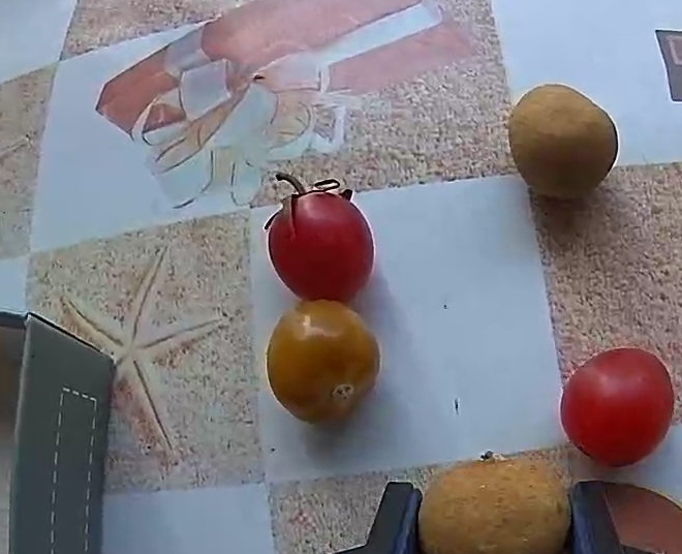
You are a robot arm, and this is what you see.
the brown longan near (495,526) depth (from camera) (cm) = 10.0
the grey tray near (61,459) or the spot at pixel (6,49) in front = grey tray near (61,459)
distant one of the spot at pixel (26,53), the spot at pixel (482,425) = spot at pixel (26,53)
